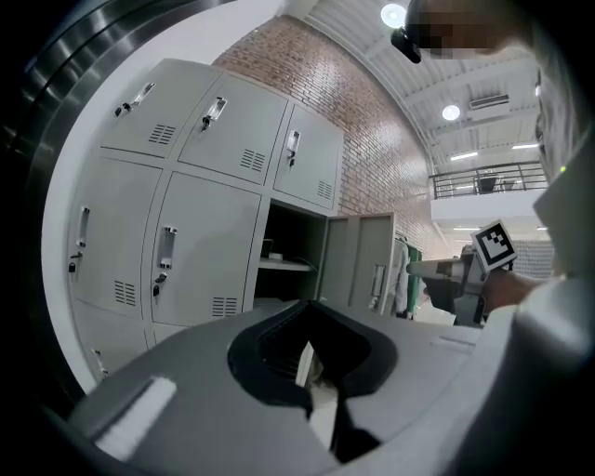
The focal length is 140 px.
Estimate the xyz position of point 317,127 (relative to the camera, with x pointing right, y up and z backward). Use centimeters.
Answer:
(7.5, 46.4, -52.7)

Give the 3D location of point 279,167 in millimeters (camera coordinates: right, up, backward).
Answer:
(-69, 220, -440)

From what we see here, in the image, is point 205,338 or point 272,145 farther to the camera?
point 272,145

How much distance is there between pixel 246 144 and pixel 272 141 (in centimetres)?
9.3

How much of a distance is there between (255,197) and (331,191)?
30.8 centimetres

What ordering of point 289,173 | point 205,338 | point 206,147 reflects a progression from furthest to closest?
1. point 289,173
2. point 206,147
3. point 205,338

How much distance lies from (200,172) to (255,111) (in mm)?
300

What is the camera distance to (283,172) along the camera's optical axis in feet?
1.468

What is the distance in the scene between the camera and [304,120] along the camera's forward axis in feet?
1.625

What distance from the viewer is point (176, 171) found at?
0.291 m

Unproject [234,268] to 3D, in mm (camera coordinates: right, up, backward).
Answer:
(-186, -98, -371)

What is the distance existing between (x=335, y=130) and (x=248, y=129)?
1.382 feet

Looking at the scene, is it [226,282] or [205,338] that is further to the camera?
[226,282]

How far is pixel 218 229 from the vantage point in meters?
0.353

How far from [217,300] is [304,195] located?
43.7cm

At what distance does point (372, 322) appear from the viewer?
0.068m

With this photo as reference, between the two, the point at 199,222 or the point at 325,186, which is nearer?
the point at 199,222

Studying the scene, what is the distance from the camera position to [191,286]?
0.311 meters

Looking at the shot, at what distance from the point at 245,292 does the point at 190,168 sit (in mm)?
391

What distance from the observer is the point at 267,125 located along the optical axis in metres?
0.418

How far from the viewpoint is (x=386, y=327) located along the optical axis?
0.200ft

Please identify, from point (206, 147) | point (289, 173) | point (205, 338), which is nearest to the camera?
point (205, 338)

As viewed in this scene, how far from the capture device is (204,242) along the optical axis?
33.3 centimetres
